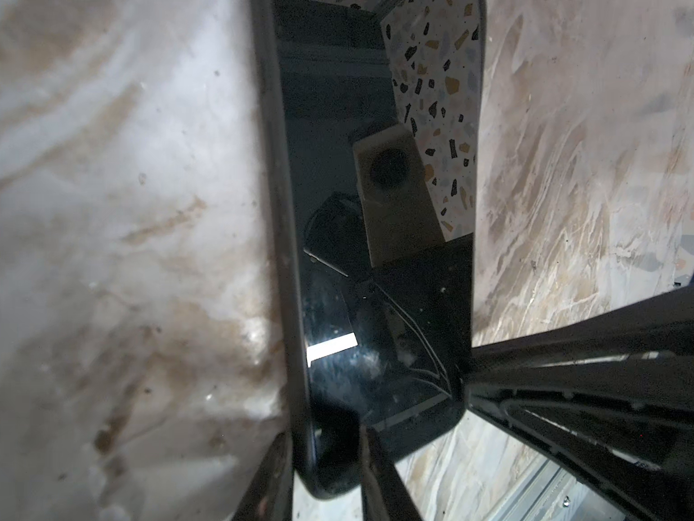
[request] What is the distance between the camera and the phone case @ [277, 179]? Use a full sentence.
[reply] The range from the camera to the phone case @ [277, 179] is 0.08 m.
[request] ok so point [658, 157] and point [297, 434], which one is further away from the camera in this shot
Use a full sentence.
[reply] Comparing how far point [658, 157] and point [297, 434] are from the camera, the farther is point [658, 157].
[request] camera to point [304, 365] distance pls
Use a full sentence.
[reply] In this image, the depth of point [304, 365] is roughly 0.09 m.
[request] Judging from the image, how far is the phone case @ [277, 179] from point [231, 359]? Use a full sentence.
[reply] The segment joining the phone case @ [277, 179] and point [231, 359] has a length of 0.05 m.
[request] Say the depth of point [383, 461]. Use a full sentence.
[reply] The distance between the camera and point [383, 461] comes out to 0.08 m.
[request] camera to point [283, 150] distance pls
Use a full sentence.
[reply] From the viewpoint of this photo, point [283, 150] is 0.08 m away.
[request] Calculate the distance from point [658, 157] to point [283, 150]. Tell me briefly.
[reply] The Euclidean distance from point [658, 157] to point [283, 150] measures 0.40 m.
[request] Please tell me the depth of point [231, 359] as seen from the camera. Tell me briefly.
[reply] Point [231, 359] has a depth from the camera of 0.08 m.
